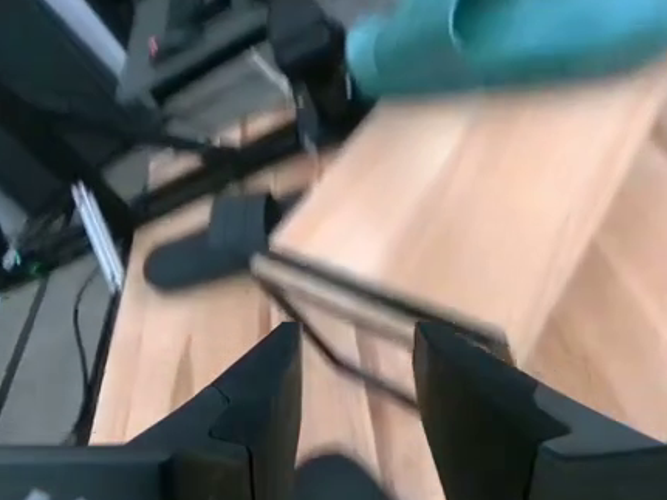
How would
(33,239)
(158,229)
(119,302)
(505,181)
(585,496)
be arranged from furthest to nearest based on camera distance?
(33,239)
(158,229)
(119,302)
(505,181)
(585,496)

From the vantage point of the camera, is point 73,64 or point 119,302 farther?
point 73,64

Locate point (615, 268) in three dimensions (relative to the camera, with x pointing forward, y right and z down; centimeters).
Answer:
(40.5, 22.3, 1.5)

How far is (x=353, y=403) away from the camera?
427mm

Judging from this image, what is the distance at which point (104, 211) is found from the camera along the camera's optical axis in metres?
0.720

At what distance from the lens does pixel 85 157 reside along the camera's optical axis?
2.216 feet

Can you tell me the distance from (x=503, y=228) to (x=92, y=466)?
278mm

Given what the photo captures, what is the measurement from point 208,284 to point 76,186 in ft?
0.858

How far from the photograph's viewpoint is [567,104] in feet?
1.075

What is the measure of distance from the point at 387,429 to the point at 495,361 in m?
0.339

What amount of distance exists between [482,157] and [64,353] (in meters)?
2.276

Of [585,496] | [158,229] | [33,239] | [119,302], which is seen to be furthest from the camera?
[33,239]

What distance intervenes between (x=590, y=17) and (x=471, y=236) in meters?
0.165

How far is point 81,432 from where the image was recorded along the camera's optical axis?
539 mm

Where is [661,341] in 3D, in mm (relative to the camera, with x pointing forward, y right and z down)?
(357, 230, 64)

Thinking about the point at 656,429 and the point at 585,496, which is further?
the point at 656,429

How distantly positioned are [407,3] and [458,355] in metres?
0.369

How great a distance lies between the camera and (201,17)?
1.055 m

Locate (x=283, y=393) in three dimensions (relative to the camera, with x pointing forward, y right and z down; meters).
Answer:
(0.075, -0.007, 0.022)

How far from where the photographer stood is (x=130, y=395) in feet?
1.784

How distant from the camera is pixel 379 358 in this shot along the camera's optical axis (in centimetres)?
44.3

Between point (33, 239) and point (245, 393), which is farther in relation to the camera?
point (33, 239)

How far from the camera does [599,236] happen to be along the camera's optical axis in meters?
0.429
